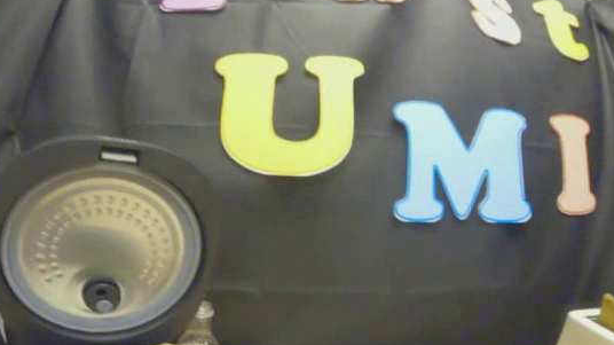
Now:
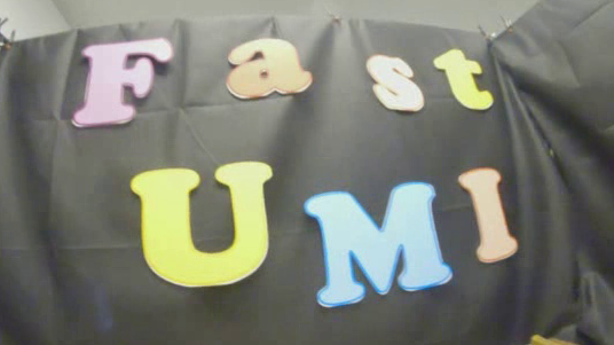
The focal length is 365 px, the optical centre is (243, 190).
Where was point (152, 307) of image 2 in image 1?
[220, 192]
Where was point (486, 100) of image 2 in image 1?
[582, 52]
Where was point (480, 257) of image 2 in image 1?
[560, 206]
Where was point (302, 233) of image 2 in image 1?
[388, 137]
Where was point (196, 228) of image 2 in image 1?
[279, 114]
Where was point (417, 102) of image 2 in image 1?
[515, 37]
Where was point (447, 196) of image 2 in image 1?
[537, 133]
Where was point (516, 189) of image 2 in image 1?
[601, 146]
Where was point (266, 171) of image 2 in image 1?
[358, 68]
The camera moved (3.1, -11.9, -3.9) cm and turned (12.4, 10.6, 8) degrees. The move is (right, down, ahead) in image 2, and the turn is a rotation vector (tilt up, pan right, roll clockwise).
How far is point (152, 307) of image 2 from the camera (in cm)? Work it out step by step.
In image 1: (220, 192)
Lens distortion: too large to triangulate
Estimated depth ≈ 84.6 cm
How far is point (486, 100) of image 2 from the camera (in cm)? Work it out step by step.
In image 1: (582, 52)
Lens distortion: too large to triangulate
Estimated depth ≈ 106.2 cm
